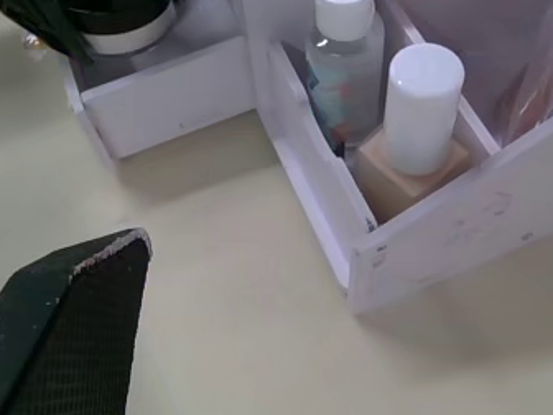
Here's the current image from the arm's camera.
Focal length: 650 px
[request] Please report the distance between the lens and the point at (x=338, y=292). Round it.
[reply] 31 cm
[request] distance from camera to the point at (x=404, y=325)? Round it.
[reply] 30 cm
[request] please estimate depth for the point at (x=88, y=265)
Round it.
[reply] 8 cm
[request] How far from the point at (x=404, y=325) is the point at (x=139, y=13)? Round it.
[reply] 19 cm
